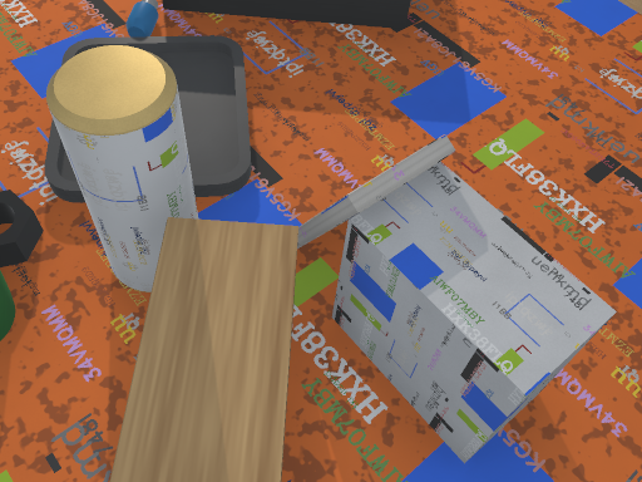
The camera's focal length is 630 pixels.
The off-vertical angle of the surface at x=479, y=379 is 0°.
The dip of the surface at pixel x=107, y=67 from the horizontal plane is 0°.
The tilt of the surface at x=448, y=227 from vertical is 90°.
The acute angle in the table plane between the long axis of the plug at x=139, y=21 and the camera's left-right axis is 83°.
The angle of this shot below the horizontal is 55°.
